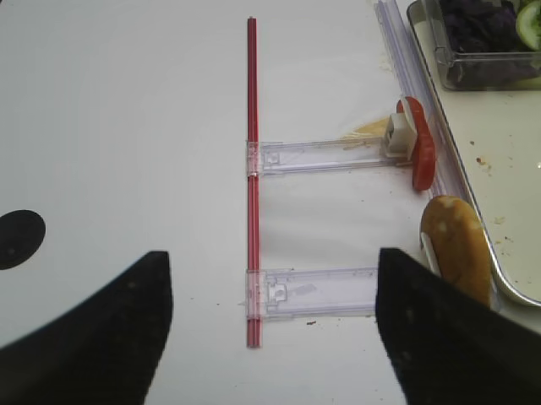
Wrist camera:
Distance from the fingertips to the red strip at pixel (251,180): 11.0 in.
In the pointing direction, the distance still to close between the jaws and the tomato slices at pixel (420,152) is 9.5 in.
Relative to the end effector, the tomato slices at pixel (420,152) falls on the right.
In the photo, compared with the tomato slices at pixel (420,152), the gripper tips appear lower.
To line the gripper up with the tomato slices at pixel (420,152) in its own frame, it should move 5.1 in to the right and 1.4 in down.
